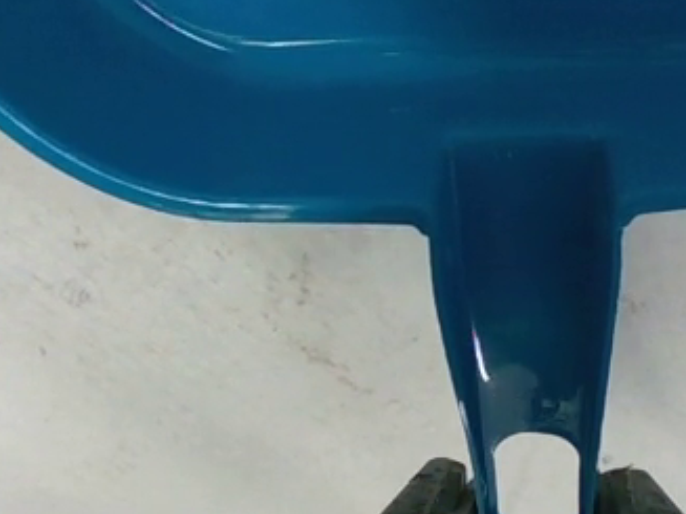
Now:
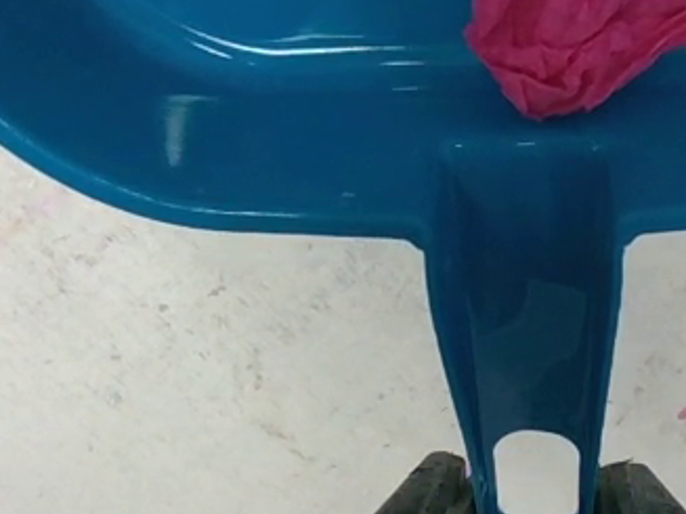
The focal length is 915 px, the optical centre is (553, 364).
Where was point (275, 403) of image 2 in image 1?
[326, 324]
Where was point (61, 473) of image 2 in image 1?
[0, 376]
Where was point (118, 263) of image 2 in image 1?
hidden
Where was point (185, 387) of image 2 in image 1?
[191, 291]
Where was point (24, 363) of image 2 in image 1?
out of view
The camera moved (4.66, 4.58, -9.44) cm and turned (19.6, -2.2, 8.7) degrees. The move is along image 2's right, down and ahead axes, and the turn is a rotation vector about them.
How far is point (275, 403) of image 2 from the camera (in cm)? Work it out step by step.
Match in image 1: (326, 324)
Lens distortion: small
With the camera's turn undone = (326, 324) rotated by (-19.6, 2.2, -8.7) degrees = (374, 678)
Disparity in y = 678 − 403 = 275 px
Pixels from centre = 678 − 364 = 314 px
Depth = (focal length × move down − pixels from centre × move ahead) / disparity = (915 × 4.58 − 314 × (-9.44)) / 275 = (4190.7 − (-2964.16)) / 275 = 7154.86 / 275 = 26.0 cm
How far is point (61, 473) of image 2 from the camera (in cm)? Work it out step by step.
Match in image 1: (0, 376)
Lens distortion: small
With the camera's turn undone = (0, 376) rotated by (-19.6, 2.2, -8.7) degrees = (37, 787)
Disparity in y = 787 − 473 = 314 px
Pixels from centre = 787 − 364 = 423 px
Depth = (focal length × move down − pixels from centre × move ahead) / disparity = (915 × 4.58 − 423 × (-9.44)) / 314 = (4190.7 − (-3993.12)) / 314 = 8183.82 / 314 = 26.1 cm
